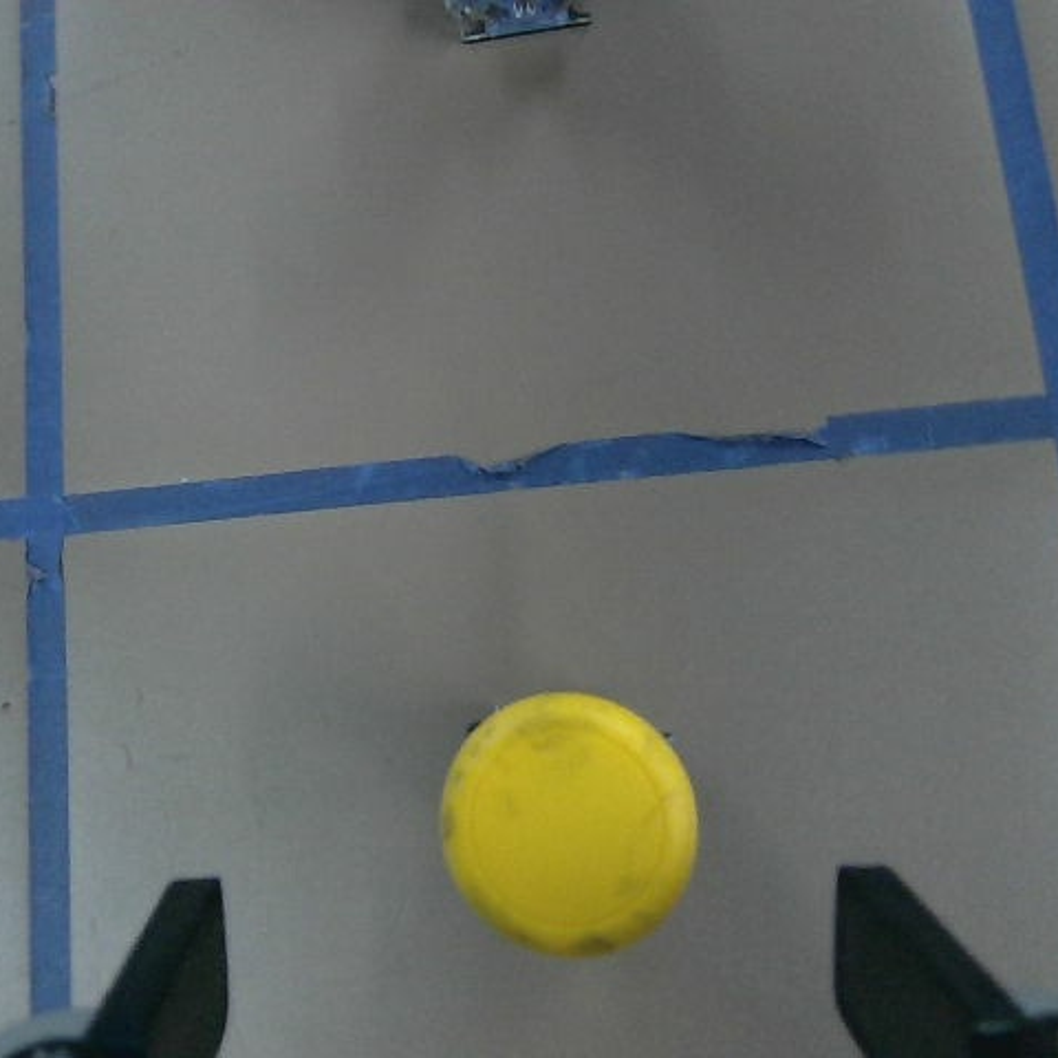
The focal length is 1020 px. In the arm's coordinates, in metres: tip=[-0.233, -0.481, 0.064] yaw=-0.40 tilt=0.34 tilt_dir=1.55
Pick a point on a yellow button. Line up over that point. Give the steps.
Yellow button: at (567, 816)
Going straight down, the gripper lands at: (523, 901)
Error right in the picture: about 0.008 m
Error up in the picture: about 0.013 m
Picture right, in the arm's axes = (cos(yaw), sin(yaw)) = (cos(-0.40), sin(-0.40)) = (0.921, -0.389)
Picture up, in the arm's axes = (-sin(yaw), cos(yaw)) = (0.389, 0.921)
Move = error right * picture right + error up * picture up = 0.008 * (0.921, -0.389) + 0.013 * (0.389, 0.921) = (0.012, 0.009) m
Goal = tip + move = (-0.233, -0.481) + (0.012, 0.009) = (-0.221, -0.472) m
Distance to move = sqrt(0.012^2 + 0.009^2) = 0.015 m
Lined up before moving (within 0.02 m)? 0.015 < 0.02, so yes
